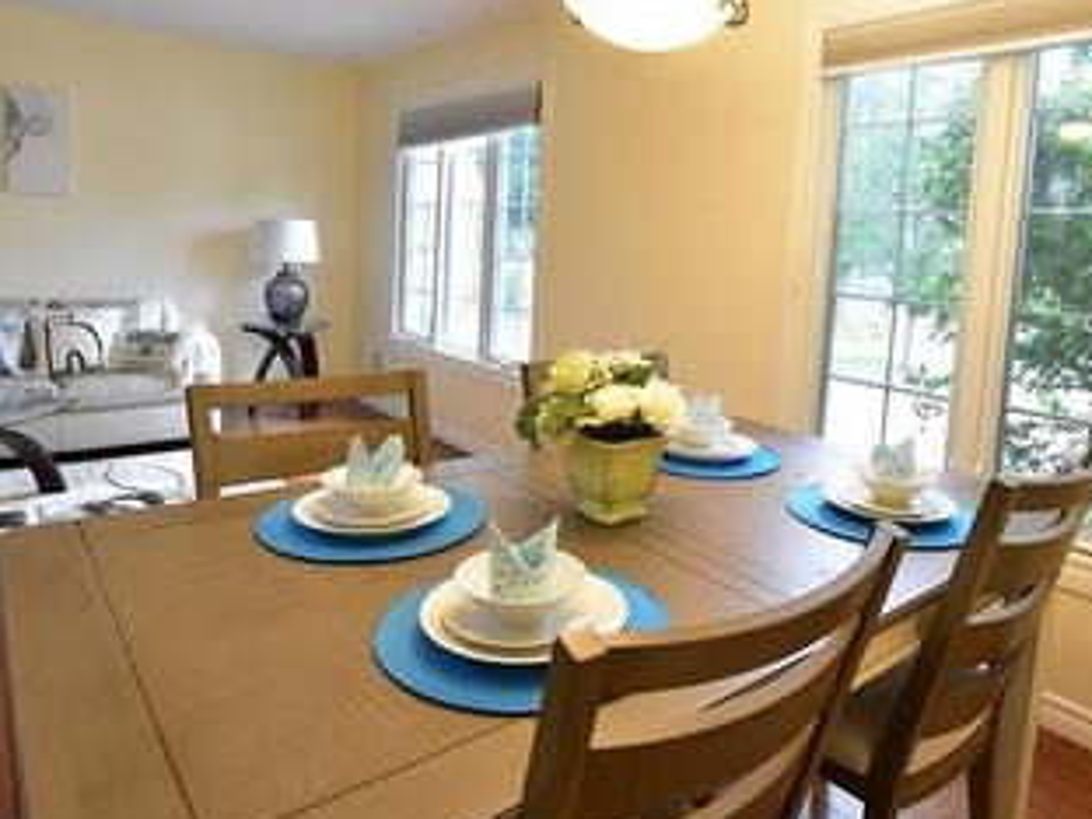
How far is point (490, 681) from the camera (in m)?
0.860
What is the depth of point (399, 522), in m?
1.255
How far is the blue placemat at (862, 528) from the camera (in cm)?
139.7
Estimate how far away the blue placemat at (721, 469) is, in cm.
168.4
